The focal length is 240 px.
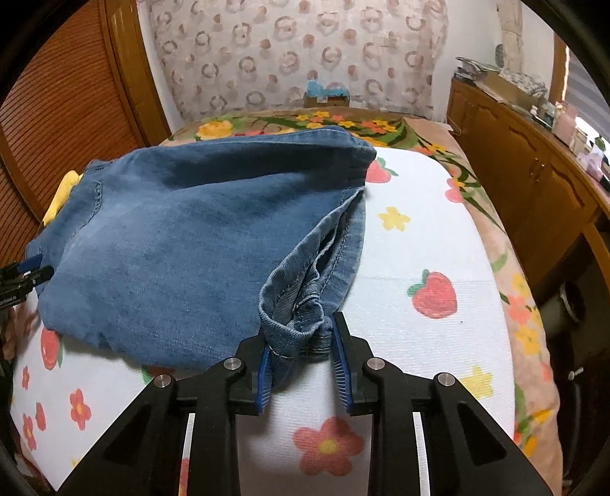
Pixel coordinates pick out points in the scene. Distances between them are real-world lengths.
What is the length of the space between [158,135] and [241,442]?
2.052m

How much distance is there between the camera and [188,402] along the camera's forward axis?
62 mm

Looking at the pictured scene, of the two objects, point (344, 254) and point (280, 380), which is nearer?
point (280, 380)

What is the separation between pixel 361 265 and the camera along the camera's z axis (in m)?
0.141

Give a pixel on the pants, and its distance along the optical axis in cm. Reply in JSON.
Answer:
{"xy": [183, 248], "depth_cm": 14.0}

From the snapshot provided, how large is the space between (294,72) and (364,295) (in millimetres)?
1898

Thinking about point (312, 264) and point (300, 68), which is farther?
point (300, 68)

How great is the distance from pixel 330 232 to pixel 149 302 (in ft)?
0.388

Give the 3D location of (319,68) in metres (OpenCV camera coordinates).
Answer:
(0.124, -1.420, 1.340)

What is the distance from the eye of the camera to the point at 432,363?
0.100m

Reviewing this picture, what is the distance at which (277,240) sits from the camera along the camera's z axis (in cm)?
14.9

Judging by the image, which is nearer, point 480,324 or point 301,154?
point 480,324

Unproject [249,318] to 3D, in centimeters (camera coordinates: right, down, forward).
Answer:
(-2.8, 3.0, 12.1)

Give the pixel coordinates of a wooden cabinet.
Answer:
(534,183)

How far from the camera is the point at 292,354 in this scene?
9.6 centimetres

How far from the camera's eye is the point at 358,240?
14.7 centimetres

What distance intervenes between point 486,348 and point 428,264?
2.55 inches

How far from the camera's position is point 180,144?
937 mm

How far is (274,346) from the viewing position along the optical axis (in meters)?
0.094
